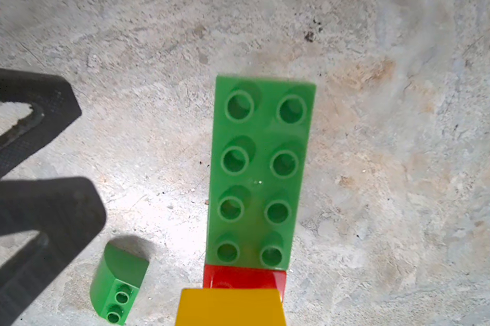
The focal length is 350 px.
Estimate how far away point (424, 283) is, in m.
0.25
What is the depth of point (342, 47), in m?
0.20
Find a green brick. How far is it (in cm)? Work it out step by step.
Pixel: (261, 109)
Opposite edges: (251, 267), (266, 79)
Span in the image = √((266 - 251)² + (267 - 79)²) = 189 px
Actual span ≈ 6.1 cm
Depth = focal length · actual span / span in the image = 350 · 6.1 / 189 = 11.3 cm
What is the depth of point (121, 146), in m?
0.22
